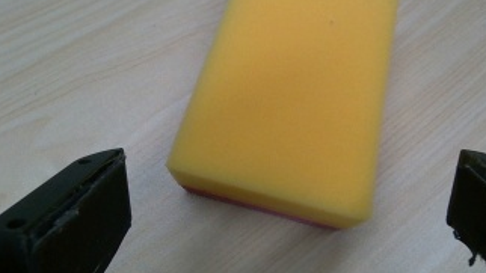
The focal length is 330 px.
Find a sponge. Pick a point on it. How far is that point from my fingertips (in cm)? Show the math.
Where the fingertips would meet: pixel (286, 165), depth: about 11.4 cm
Sponge: pixel (289, 91), depth: about 12.1 cm
Forward = object depth - fingertip depth = 12.1 - 11.4 = 0.7 cm
Right of the fingertips: about 0.2 cm
Down from the fingertips: about -2.7 cm
Straight-line distance = sqrt(forward^2 + right^2 + down^2) = sqrt(0.7^2 + 0.2^2 + (-2.7)^2) = 2.8 cm
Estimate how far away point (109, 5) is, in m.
0.179
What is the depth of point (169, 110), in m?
0.155
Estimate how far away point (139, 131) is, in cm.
15.1
